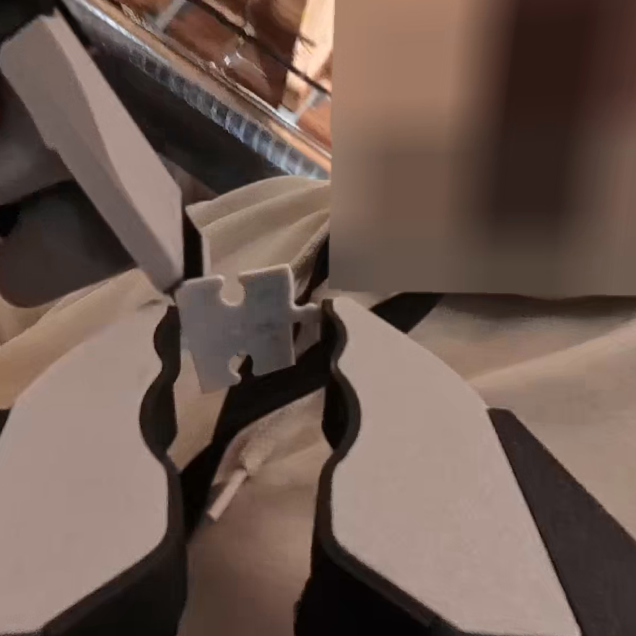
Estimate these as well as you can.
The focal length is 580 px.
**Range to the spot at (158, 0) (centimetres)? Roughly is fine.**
~420 cm

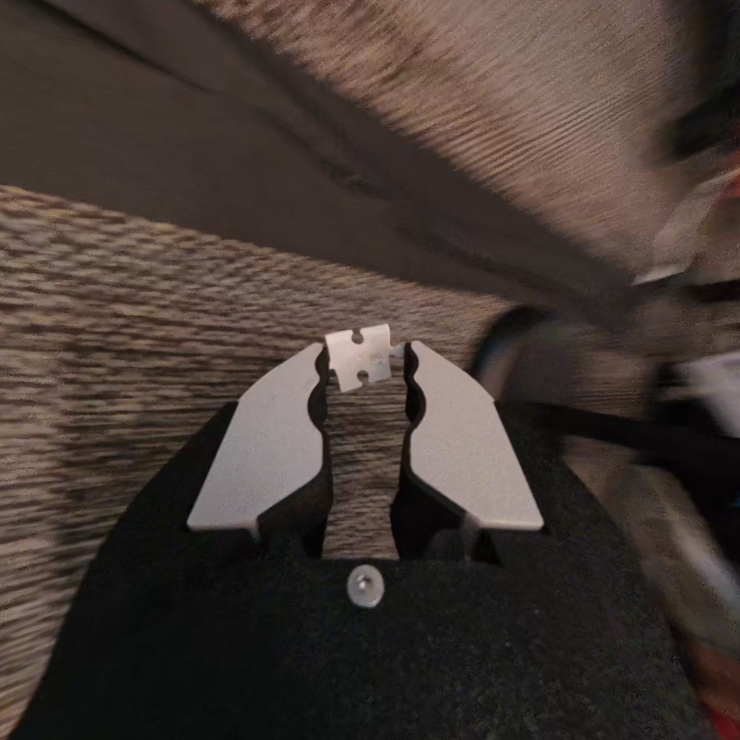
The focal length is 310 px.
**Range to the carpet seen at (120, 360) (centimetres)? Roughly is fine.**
~16 cm

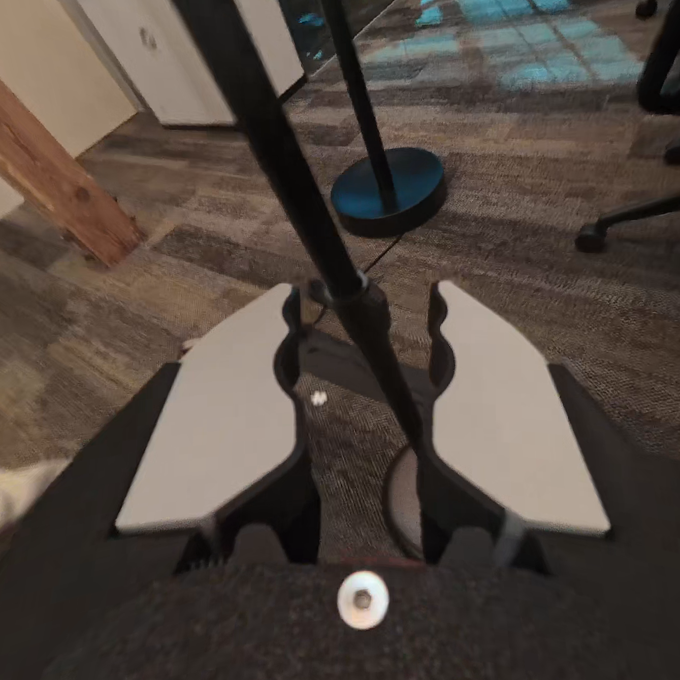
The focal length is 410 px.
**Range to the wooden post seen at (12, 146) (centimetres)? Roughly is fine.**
~131 cm

